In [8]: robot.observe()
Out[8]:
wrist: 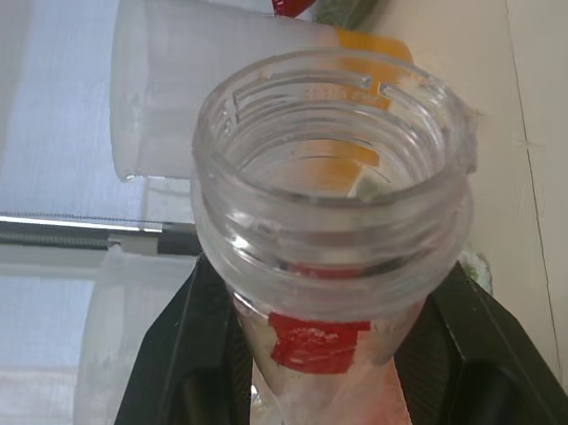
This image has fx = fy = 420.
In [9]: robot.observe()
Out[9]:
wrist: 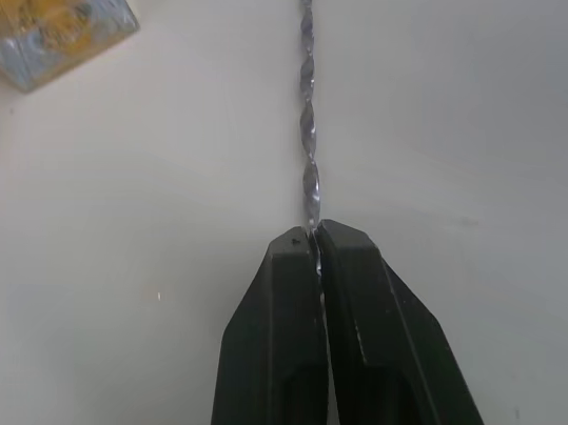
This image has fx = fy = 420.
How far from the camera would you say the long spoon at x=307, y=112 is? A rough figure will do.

12 centimetres

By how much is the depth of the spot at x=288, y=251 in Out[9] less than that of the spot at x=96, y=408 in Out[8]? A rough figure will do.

24 centimetres

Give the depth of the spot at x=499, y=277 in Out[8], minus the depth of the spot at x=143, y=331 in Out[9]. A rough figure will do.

16 centimetres

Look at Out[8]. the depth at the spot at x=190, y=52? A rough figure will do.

33 centimetres

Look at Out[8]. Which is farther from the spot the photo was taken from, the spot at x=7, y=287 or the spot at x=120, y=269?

the spot at x=7, y=287

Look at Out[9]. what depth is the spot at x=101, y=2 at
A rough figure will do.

14 centimetres

